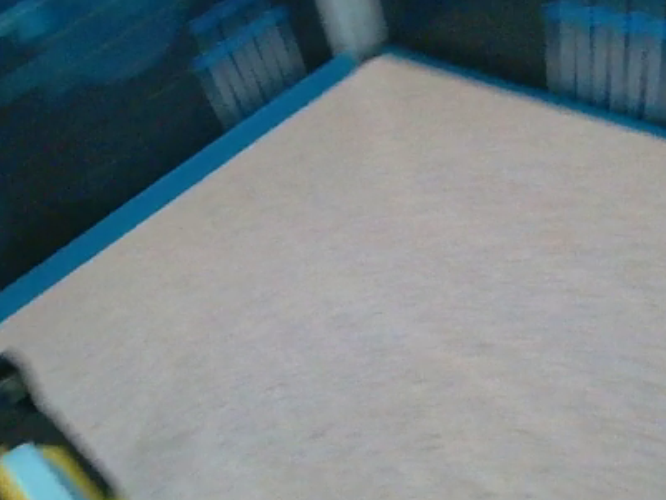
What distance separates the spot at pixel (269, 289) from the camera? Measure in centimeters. 60.9
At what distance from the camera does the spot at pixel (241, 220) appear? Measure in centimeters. 70.4
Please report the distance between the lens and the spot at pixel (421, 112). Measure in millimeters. 749
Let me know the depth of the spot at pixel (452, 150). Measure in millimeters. 679
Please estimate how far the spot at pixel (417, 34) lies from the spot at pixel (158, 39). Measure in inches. 12.5
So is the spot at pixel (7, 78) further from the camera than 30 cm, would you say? yes
